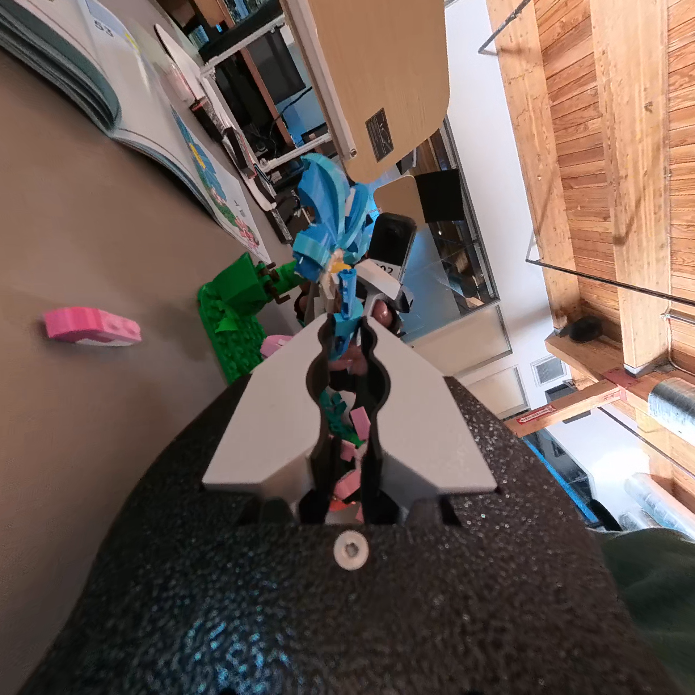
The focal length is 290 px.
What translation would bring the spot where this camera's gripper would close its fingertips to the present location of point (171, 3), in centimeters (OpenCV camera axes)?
(-108.4, -210.9, 164.6)

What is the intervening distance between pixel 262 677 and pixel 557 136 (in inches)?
186.68

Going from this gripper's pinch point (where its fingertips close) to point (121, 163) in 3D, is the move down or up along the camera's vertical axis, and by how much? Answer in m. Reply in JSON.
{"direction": "up", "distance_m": 0.085}

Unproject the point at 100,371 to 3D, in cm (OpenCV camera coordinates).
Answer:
(-8.2, 0.8, 9.7)

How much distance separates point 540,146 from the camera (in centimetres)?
339.7

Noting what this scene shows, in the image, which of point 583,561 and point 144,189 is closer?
point 583,561

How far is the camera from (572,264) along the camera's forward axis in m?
4.01

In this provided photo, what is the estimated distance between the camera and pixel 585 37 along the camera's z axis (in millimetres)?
2579

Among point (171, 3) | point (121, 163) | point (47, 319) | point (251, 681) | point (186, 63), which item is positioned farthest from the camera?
point (171, 3)

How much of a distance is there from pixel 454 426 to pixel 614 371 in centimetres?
477.3

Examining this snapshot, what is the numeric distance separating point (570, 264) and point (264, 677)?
5.17 m

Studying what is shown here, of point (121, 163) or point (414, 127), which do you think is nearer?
point (121, 163)

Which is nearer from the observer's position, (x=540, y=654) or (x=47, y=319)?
(x=540, y=654)

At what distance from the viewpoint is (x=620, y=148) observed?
2391 millimetres

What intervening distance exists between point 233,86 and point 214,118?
1.54 meters

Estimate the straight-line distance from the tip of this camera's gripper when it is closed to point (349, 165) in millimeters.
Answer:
468

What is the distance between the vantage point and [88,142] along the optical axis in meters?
0.14

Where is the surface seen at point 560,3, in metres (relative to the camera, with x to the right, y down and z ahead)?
(1.928, -3.122, 2.643)

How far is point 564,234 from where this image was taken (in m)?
3.84

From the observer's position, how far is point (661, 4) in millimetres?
2015

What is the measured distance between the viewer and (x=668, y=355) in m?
3.27

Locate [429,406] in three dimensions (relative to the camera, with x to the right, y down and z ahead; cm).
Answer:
(2.4, 1.7, 8.3)

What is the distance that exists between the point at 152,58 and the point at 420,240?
13.390ft

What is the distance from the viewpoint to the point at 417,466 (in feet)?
0.22

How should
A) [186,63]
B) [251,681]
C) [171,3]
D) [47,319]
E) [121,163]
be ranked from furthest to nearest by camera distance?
[171,3], [186,63], [121,163], [47,319], [251,681]

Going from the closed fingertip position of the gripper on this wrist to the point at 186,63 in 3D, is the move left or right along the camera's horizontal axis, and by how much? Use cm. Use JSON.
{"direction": "left", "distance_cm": 21.8}

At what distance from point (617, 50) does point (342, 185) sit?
3479 millimetres
